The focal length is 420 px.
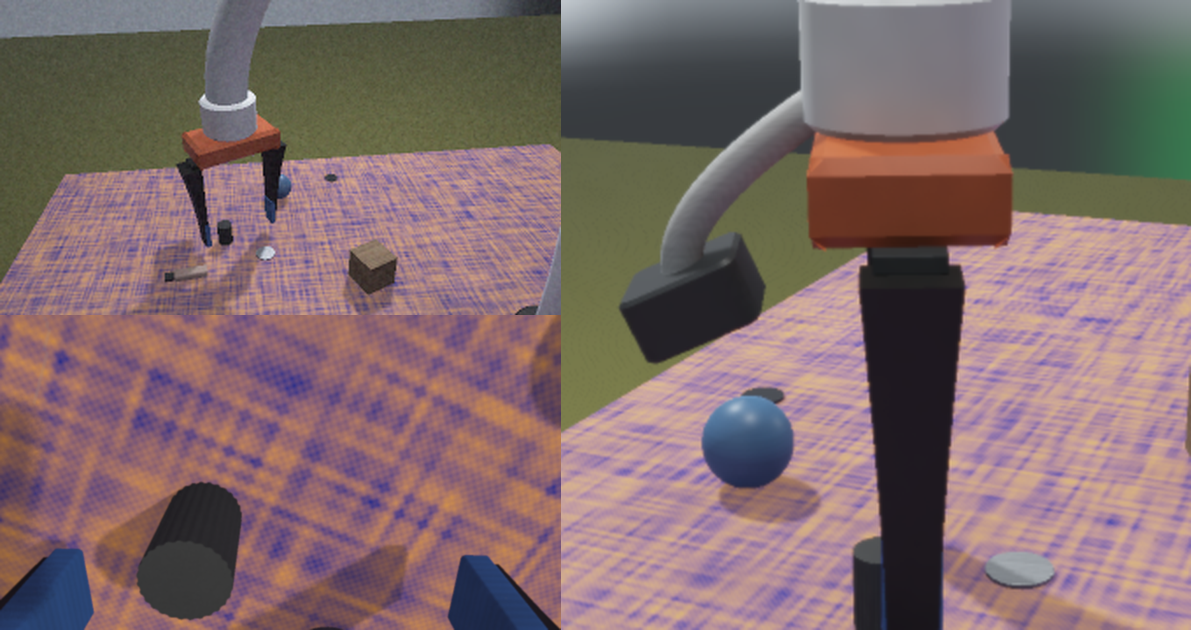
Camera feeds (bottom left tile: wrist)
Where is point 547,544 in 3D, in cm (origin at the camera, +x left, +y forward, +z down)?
(-7.7, 12.2, 2.1)

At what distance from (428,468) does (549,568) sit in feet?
0.17

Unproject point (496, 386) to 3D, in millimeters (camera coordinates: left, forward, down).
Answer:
(-53, 104, -21)

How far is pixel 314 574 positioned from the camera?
0.12m

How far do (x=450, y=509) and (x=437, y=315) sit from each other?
0.05m

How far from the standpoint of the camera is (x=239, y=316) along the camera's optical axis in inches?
3.80

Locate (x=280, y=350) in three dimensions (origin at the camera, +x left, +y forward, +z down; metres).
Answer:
(0.000, 0.099, -0.029)

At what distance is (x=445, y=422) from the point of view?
0.351ft

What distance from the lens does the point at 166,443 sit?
10.8 cm

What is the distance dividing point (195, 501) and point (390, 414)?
5.3 cm

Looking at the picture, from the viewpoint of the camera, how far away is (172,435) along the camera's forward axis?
107 mm

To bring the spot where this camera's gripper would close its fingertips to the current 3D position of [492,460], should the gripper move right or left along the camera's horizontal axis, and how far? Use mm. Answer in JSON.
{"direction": "right", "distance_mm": 58}

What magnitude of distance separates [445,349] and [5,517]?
0.12 metres

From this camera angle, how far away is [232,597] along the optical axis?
12.6cm

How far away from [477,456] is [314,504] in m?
0.04

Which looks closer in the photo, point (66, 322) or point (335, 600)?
point (66, 322)

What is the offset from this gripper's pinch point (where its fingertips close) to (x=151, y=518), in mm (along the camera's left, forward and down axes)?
(33, 12, -15)

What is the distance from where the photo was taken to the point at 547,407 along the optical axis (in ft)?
0.35

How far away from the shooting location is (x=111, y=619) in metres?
0.13

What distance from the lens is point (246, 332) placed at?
0.10 meters

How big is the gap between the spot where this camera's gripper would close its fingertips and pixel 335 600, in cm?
3.2

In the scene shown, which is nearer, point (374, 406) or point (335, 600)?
point (374, 406)

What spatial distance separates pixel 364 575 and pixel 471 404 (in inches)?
2.20
